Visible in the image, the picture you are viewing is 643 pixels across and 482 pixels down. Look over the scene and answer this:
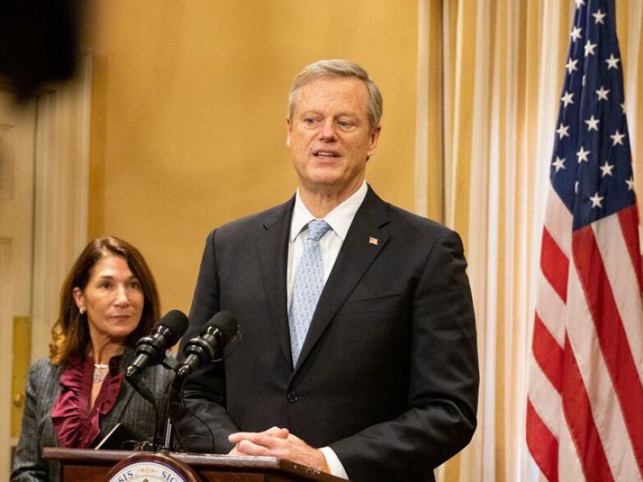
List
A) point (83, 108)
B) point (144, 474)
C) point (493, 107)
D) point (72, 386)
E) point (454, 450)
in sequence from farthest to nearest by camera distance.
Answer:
point (83, 108) → point (493, 107) → point (72, 386) → point (454, 450) → point (144, 474)

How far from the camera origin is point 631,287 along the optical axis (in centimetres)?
699

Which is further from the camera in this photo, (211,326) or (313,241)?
(313,241)

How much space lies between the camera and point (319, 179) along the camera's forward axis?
4.73 metres

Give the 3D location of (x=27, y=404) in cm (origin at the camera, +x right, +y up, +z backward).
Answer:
(-98, -54, -655)

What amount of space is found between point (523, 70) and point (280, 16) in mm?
2459

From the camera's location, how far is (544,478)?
7338mm

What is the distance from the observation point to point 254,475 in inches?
128

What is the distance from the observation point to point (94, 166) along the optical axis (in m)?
10.5

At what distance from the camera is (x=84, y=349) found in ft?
22.5

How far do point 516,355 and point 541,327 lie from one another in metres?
0.76

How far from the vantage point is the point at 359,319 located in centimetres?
452

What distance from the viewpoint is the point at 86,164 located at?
10.3m

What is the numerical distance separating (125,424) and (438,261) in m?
1.96

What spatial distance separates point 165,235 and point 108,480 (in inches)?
293

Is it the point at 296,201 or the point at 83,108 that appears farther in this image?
the point at 83,108

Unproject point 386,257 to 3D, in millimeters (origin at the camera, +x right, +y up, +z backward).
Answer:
(154, -38, -4681)

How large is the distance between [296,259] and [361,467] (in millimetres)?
826

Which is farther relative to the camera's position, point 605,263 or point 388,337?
point 605,263

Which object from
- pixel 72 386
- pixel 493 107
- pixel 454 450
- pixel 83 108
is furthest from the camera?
pixel 83 108

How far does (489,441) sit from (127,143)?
11.0 ft

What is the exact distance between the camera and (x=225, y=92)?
1072 cm

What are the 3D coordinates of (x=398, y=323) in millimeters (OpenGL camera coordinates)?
(178, -190, -4532)
